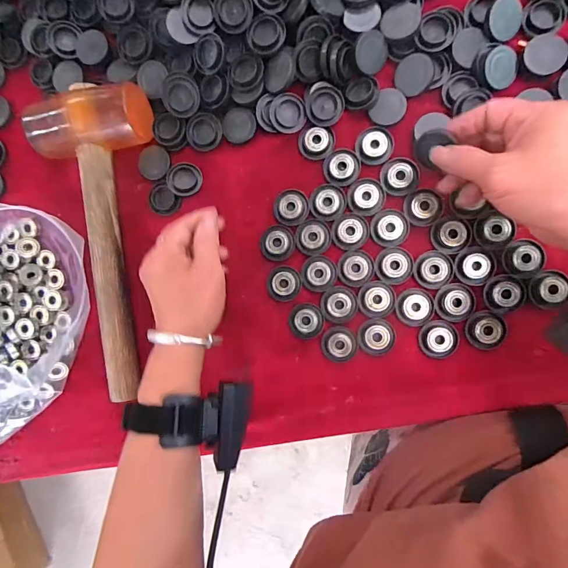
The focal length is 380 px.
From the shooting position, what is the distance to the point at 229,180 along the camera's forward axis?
36.9 cm

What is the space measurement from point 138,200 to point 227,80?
0.467 ft

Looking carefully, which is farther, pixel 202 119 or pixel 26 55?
pixel 26 55

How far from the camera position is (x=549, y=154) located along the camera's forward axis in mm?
220

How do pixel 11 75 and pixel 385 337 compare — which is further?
pixel 11 75

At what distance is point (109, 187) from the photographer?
36.3cm

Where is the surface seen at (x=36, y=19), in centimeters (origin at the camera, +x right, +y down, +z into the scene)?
(-25.2, -26.9, 39.1)

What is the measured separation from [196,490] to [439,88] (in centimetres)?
38.3

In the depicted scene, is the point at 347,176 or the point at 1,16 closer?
the point at 347,176

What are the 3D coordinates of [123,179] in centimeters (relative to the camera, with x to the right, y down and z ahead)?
(-16.2, -10.5, 38.8)

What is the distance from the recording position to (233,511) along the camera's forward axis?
1.19 m

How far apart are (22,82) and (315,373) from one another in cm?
42.8

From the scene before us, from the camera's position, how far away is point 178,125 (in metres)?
0.36

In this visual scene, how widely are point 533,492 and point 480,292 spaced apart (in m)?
0.17

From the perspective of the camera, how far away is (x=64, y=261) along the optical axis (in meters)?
0.40

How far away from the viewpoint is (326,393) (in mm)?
365

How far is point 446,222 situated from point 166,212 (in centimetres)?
26.2

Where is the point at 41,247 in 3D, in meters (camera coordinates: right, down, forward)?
(-0.258, -0.039, 0.407)

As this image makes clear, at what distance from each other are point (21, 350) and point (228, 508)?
102.4 centimetres

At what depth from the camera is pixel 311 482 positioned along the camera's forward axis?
44.91 inches

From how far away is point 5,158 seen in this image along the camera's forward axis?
41.4 centimetres
